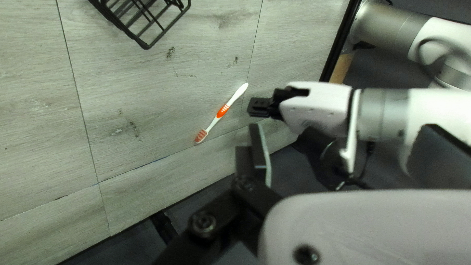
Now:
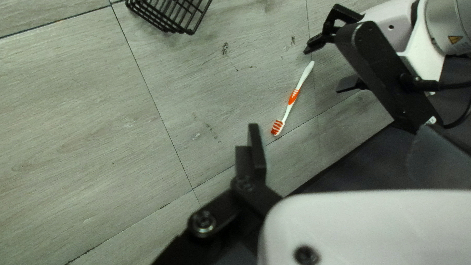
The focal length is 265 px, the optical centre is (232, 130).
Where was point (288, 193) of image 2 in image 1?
[193, 192]
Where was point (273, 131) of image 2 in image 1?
[197, 138]
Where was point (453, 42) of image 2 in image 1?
moved
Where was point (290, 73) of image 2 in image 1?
[225, 88]
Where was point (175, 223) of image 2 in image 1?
[69, 215]
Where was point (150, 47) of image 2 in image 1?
[88, 32]
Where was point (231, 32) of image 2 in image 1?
[181, 38]
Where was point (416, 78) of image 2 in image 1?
moved
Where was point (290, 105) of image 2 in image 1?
[218, 117]
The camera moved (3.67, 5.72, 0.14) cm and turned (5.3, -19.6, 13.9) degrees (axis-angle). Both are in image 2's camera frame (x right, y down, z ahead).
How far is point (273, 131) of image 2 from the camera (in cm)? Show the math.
In image 1: (197, 138)
Lens distortion: small
Without the rotation = (197, 138) rotated by (-5.3, 19.6, -13.9) degrees = (294, 160)
Shift in y = 160 − 131 = 29 px
Pixels from centre = 160 − 130 = 30 px
Depth = (focal length × move down − pixels from centre × move ahead) ÷ shift = (265 × 5.72 − 30 × 0.14) ÷ 29 = (1515.8 − 4.2) ÷ 29 = 1511.6 ÷ 29 = 52.1 cm
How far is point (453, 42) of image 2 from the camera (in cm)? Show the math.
In image 1: it moved, so can't triangulate
Depth ≈ 29.3 cm
